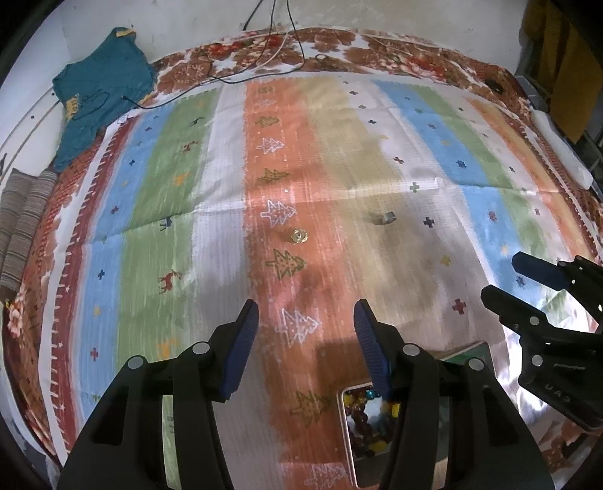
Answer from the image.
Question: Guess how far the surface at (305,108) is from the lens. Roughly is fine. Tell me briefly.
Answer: Roughly 38 cm.

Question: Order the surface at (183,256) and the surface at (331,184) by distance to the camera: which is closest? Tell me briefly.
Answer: Closer: the surface at (183,256)

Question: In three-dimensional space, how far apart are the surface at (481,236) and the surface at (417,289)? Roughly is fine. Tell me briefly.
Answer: Somewhere around 15 cm.

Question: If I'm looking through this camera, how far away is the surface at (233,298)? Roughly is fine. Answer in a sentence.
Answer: It's about 22 cm away.

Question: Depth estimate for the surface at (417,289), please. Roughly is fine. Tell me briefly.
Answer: Roughly 24 cm.

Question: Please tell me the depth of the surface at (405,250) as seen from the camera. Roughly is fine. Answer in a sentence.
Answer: The camera is 26 cm from the surface at (405,250).

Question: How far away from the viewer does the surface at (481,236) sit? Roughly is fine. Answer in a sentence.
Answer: It's 26 cm away.

